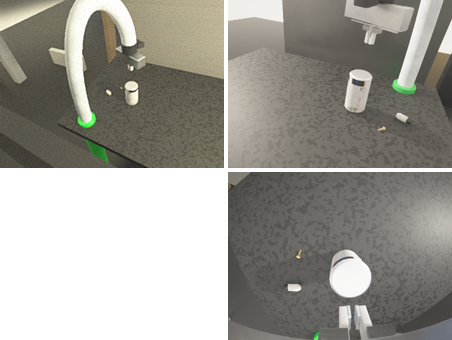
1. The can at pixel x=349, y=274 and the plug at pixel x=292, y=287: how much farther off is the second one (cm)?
That's about 11.0 centimeters.
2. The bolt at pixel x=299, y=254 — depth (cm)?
29.7 centimeters.
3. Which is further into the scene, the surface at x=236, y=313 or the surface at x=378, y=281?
The farther one is the surface at x=236, y=313.
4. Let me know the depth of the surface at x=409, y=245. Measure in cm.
30.7 centimeters.
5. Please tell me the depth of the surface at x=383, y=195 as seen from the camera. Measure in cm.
It's about 28.3 centimeters away.
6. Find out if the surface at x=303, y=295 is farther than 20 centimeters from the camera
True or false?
True.
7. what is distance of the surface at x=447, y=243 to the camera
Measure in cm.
30.9 centimeters or so.
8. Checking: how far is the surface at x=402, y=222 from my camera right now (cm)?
Roughly 29.6 centimeters.
